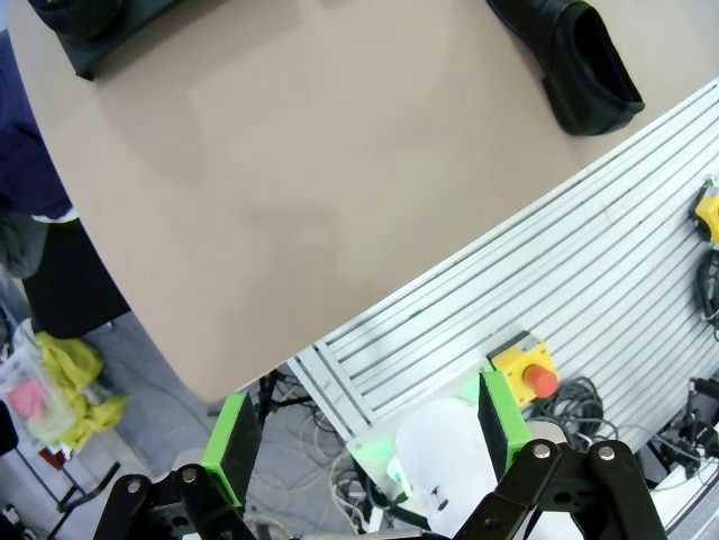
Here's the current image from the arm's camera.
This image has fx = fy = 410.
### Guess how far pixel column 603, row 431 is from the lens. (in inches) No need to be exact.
25 inches

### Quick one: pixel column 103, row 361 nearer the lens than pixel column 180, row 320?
No

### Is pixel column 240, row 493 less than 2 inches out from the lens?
No

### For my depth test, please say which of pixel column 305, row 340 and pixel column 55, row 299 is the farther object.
Pixel column 55, row 299

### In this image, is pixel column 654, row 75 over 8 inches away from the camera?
Yes

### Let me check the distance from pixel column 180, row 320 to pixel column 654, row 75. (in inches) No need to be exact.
26 inches

